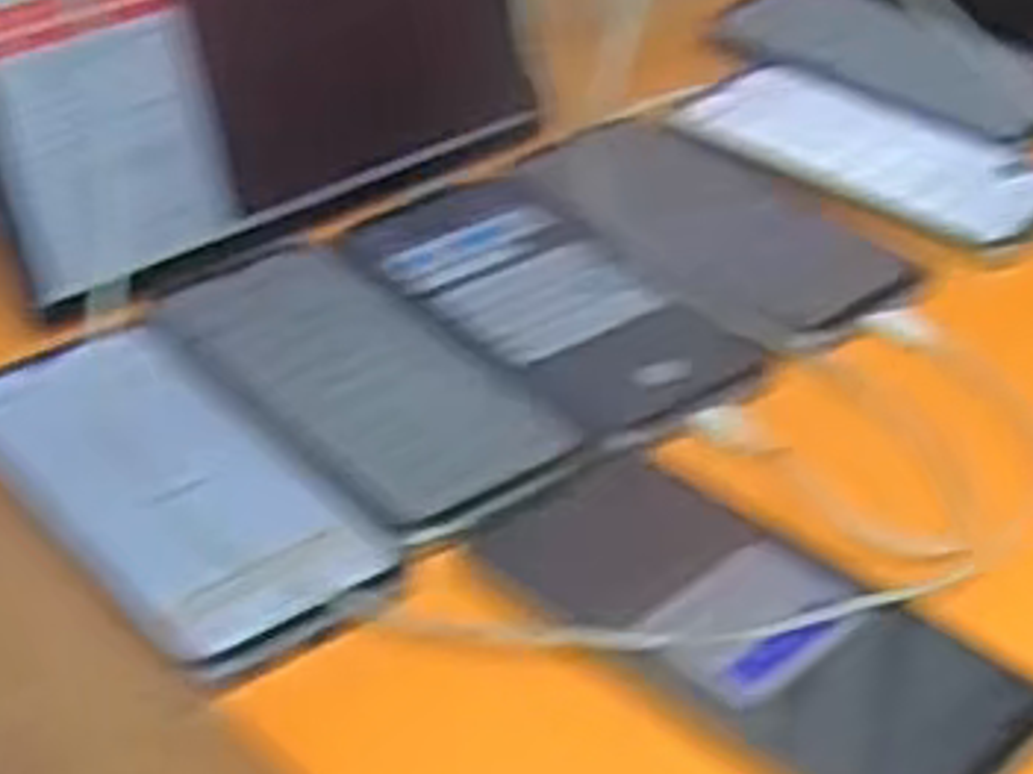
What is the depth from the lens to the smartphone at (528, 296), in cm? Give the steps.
Edges: (342, 243), (767, 363)
Real size across the view ~ 16.1 cm
Size in the image = sqrt((767 - 342)**2 + (363 - 243)**2) = 442 px
Focal length ~ 1840 px
Distance = focal length * real size / size in the image = 1840 * 16.1 / 442 = 67.0 cm
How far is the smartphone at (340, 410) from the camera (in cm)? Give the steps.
Edges: (221, 272), (506, 499)
Real size across the view ~ 12.5 cm
Size in the image = sqrt((506 - 221)**2 + (499 - 272)**2) = 364 px
Distance = focal length * real size / size in the image = 1840 * 12.5 / 364 = 63.2 cm
